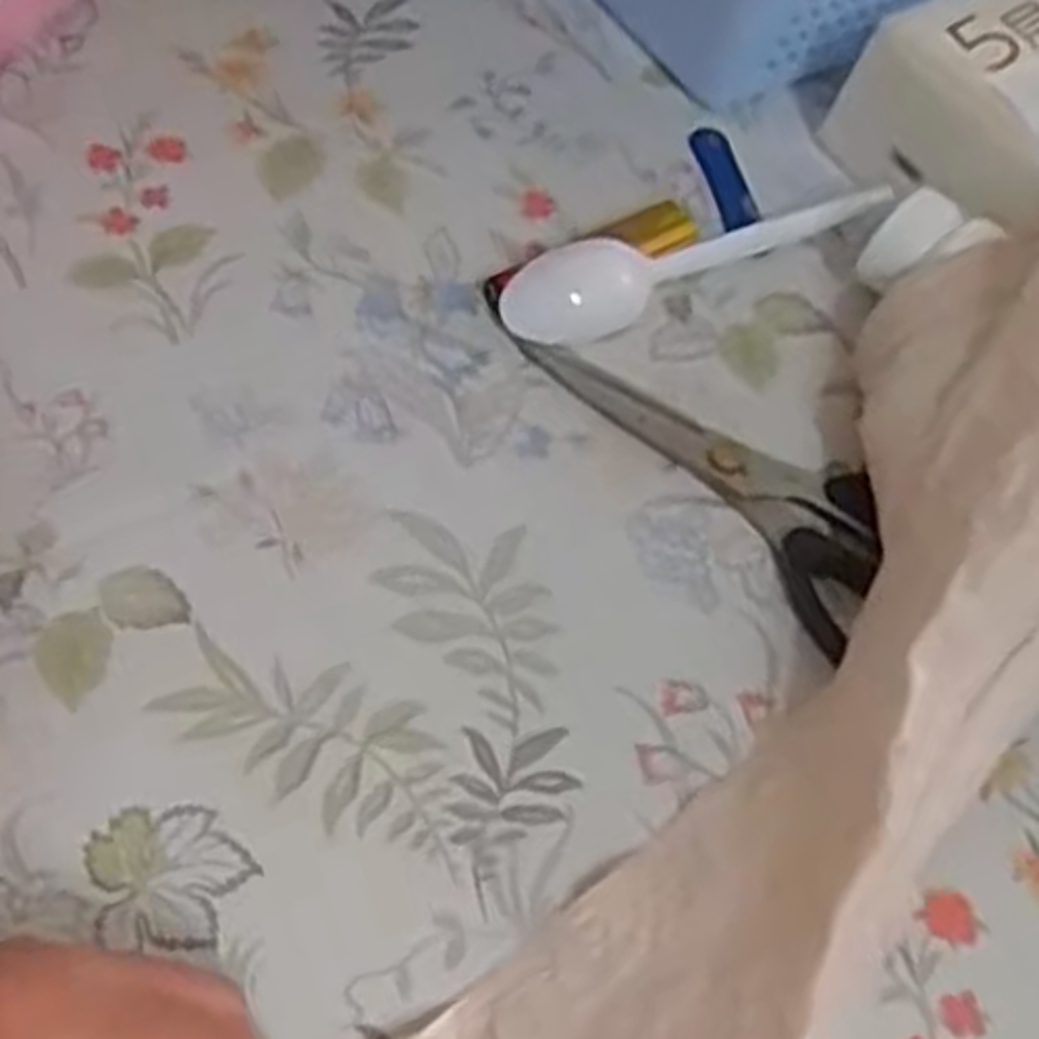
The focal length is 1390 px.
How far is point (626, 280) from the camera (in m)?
0.473
